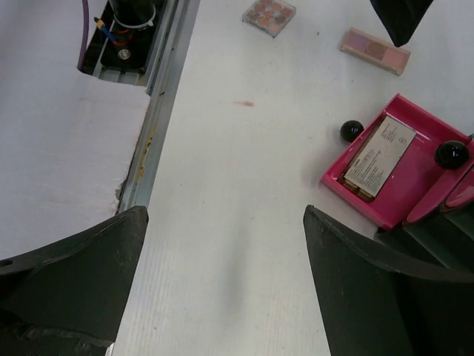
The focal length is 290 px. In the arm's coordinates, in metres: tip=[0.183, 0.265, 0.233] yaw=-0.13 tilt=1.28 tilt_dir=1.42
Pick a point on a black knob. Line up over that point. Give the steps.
Black knob: at (452, 155)
Going straight down, the gripper lands at: (219, 264)
Error right in the picture ≈ 0.235 m
Error up in the picture ≈ 0.100 m
Picture right, in the arm's axes = (cos(yaw), sin(yaw)) = (cos(-0.13), sin(-0.13)) = (0.992, -0.130)
Picture up, in the arm's axes = (-sin(yaw), cos(yaw)) = (0.130, 0.992)
Move = error right * picture right + error up * picture up = 0.235 * (0.992, -0.130) + 0.100 * (0.130, 0.992) = (0.246, 0.069) m
Goal = tip + move = (0.183, 0.265) + (0.246, 0.069) = (0.429, 0.334) m
Distance to move = sqrt(0.246^2 + 0.069^2) = 0.255 m
Lined up already (within 0.02 m)? 0.255 >= 0.02, so no
